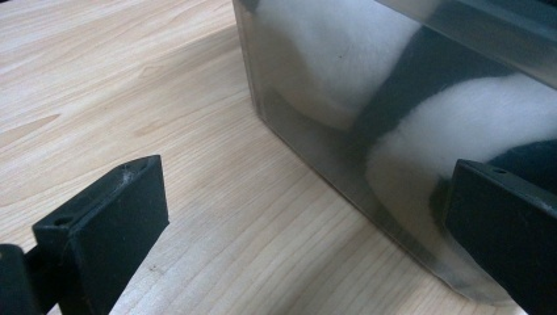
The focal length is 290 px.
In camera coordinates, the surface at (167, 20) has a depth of 0.282 m.
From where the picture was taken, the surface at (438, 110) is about 0.085 m away.
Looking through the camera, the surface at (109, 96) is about 0.219 m away.
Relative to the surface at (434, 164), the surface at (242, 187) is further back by 0.081 m.
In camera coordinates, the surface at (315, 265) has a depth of 0.152 m.
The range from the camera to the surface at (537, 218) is 0.063 m.
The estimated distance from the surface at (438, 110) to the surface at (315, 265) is 0.102 m.
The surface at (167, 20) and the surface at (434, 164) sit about 0.284 m from each other.
